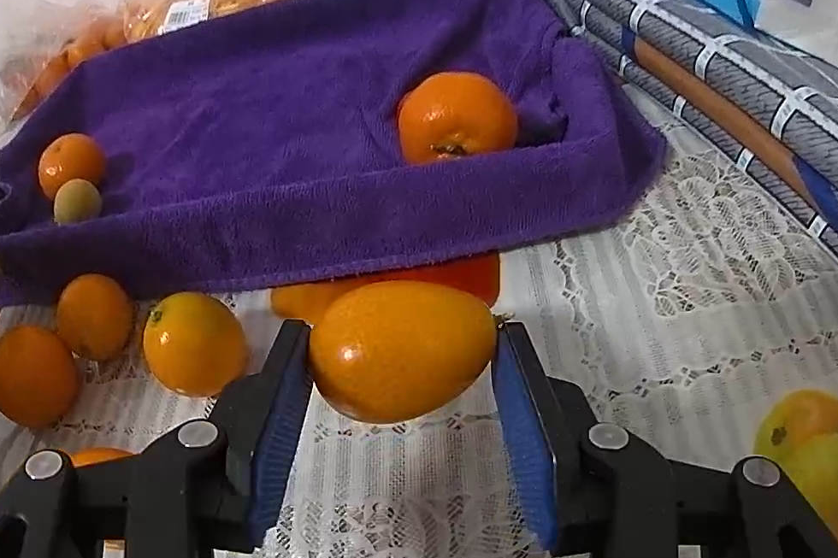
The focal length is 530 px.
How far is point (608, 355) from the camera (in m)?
0.144
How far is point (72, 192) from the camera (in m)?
0.223
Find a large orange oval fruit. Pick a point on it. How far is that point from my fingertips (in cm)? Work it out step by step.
Where the fingertips would meet: pixel (407, 347), depth ≈ 12.9 cm
Large orange oval fruit: pixel (394, 351), depth ≈ 10.3 cm
Ahead = object depth - fingertip depth = 10.3 - 12.9 = -2.6 cm
Right of the fingertips ≈ -0.3 cm
Down from the fingertips ≈ -0.6 cm
Total distance = √(ahead² + right² + down²) = √((-2.6)² + (-0.3)² + (-0.6)²) = 2.7 cm
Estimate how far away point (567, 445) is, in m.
0.075
